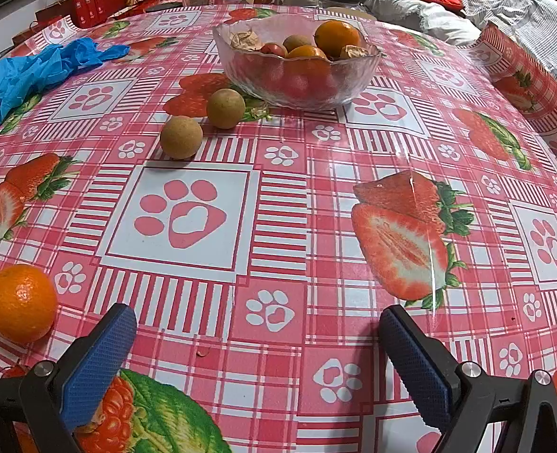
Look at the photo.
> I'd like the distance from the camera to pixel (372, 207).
About 15.2 cm.
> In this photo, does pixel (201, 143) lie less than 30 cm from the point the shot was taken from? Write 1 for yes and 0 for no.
1
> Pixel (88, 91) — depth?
About 21.9 cm.
